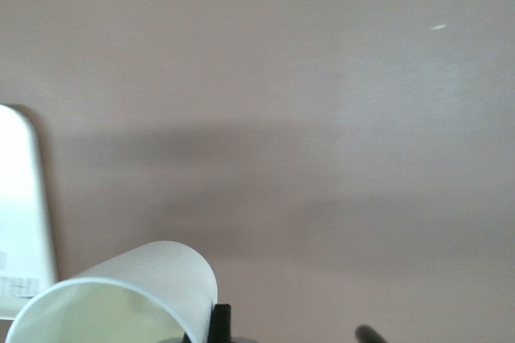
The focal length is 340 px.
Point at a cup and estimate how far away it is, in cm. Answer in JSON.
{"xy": [152, 295], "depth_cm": 11.6}
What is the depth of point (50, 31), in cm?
30.3
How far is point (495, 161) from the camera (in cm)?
27.1
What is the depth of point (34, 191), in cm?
33.5
